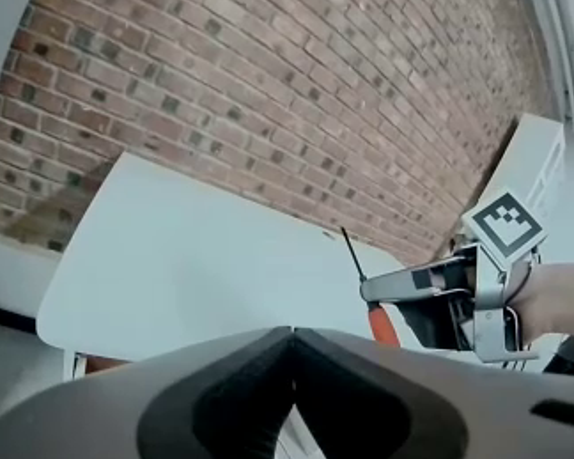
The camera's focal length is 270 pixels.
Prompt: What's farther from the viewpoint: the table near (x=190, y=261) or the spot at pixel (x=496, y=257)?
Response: table near (x=190, y=261)

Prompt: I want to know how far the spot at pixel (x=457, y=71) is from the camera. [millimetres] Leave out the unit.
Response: 986

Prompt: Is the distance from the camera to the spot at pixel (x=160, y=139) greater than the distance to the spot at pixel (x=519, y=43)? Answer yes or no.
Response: no

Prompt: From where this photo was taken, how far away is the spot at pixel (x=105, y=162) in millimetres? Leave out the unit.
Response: 649

